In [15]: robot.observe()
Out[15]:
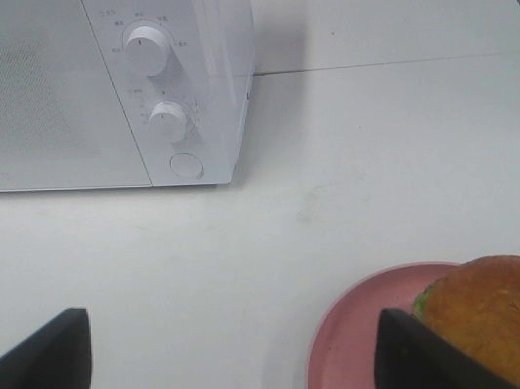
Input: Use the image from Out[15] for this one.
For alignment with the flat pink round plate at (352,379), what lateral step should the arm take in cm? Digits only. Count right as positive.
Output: +9
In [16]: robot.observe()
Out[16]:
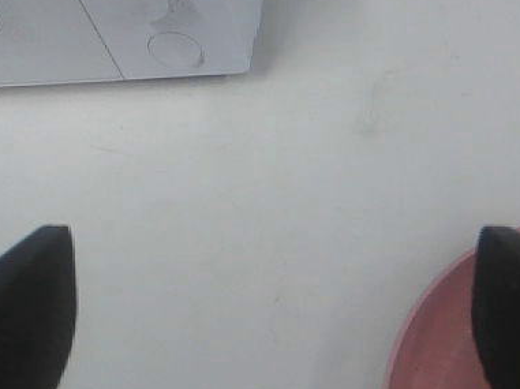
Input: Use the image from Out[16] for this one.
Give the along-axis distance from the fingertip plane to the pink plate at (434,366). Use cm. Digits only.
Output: 17
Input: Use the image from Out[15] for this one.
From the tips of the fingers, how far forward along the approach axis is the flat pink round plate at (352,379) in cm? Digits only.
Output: 20
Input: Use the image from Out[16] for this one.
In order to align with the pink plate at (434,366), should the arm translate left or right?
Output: right
